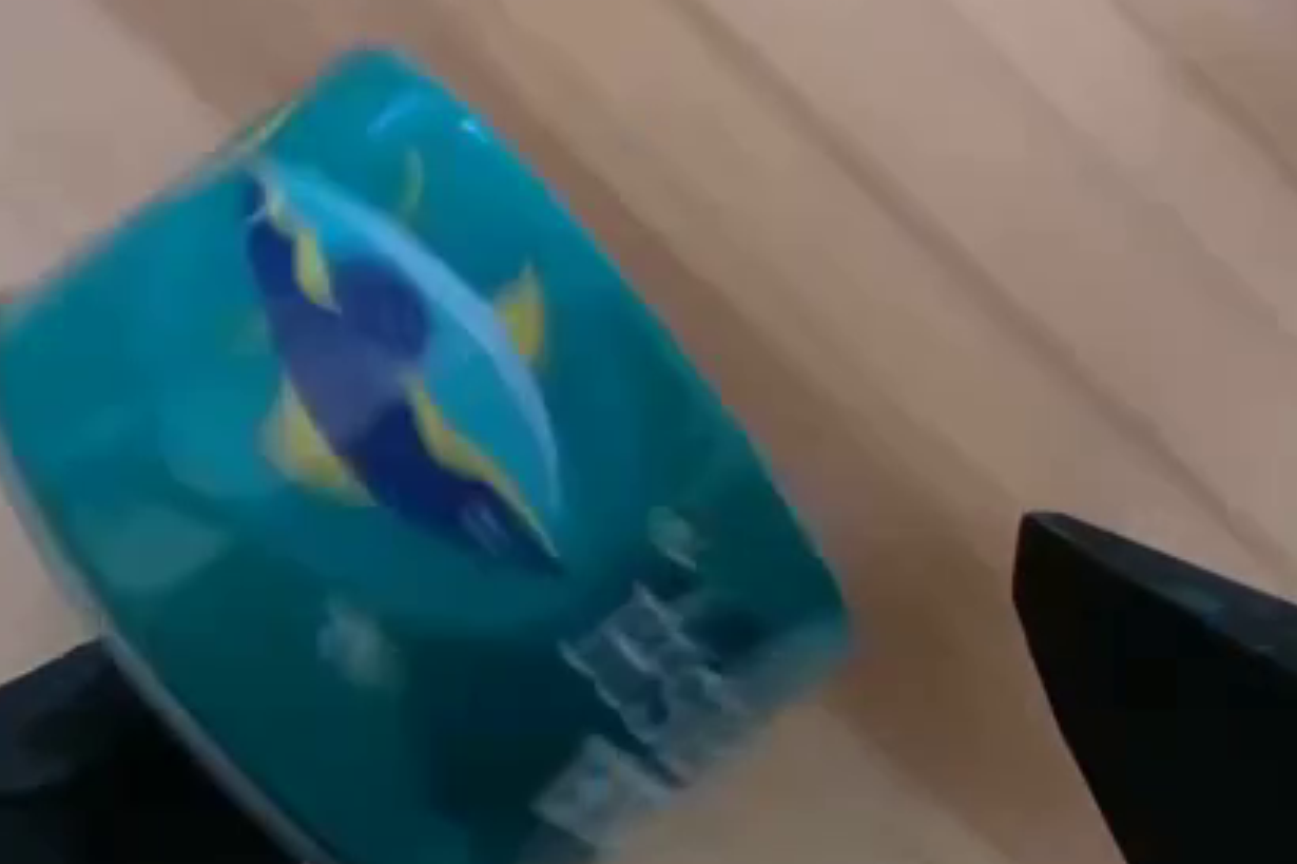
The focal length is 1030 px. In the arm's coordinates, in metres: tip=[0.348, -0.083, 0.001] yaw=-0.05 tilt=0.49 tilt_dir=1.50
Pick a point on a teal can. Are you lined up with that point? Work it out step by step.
Teal can: pixel (400, 495)
Where the gripper would land: (701, 545)
Offset right in the image ≈ -0.023 m
Offset up in the image ≈ 0.005 m
Image right, in the arm's axes = (cos(yaw), sin(yaw)) = (cos(-0.05), sin(-0.05)) = (0.999, -0.050)
Image up, in the arm's axes = (-sin(yaw), cos(yaw)) = (0.050, 0.999)
Move = offset right * image right + offset up * image up = -0.023 * (0.999, -0.050) + 0.005 * (0.050, 0.999) = (-0.023, 0.006) m
Goal = tip + move = (0.348, -0.083) + (-0.023, 0.006) = (0.325, -0.077) m
Length of the move = sqrt((-0.023)^2 + 0.006^2) = 0.024 m
Lined up (within 0.02 m)? 0.024 >= 0.02, so no
